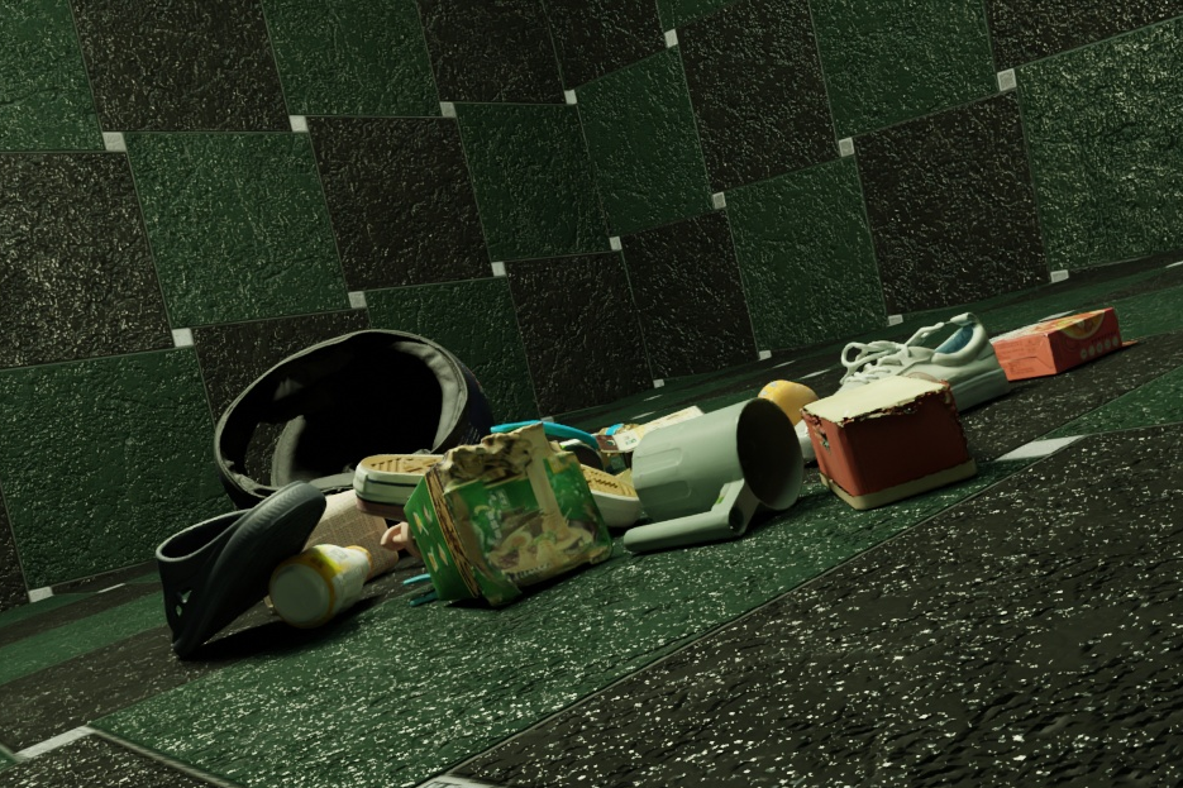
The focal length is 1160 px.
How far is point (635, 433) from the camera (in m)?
1.280
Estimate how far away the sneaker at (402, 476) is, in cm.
98.3
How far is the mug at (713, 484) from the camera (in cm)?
85.1
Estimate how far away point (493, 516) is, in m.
0.813
